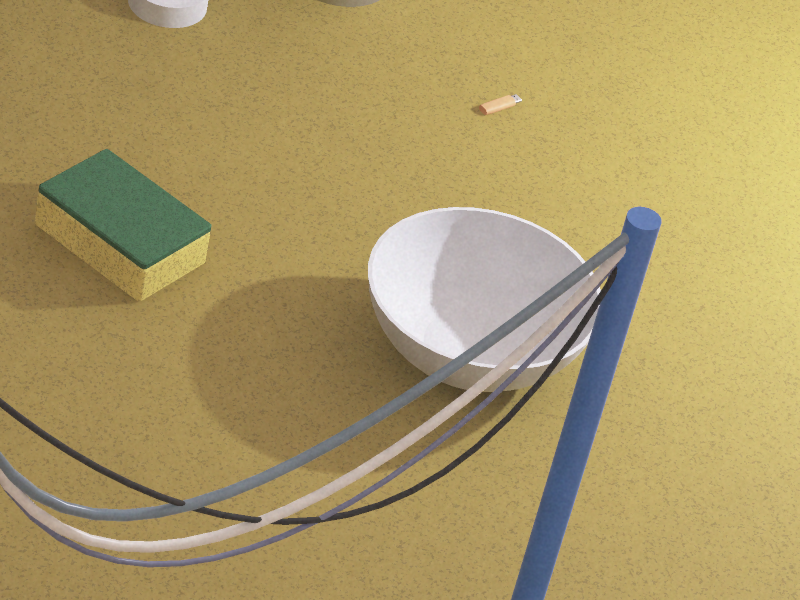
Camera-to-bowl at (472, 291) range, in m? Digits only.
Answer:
2.03
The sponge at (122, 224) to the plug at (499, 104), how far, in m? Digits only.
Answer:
0.36
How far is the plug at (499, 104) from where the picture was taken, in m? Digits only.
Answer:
2.21
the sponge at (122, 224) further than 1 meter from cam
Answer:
yes
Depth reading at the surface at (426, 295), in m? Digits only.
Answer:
2.02
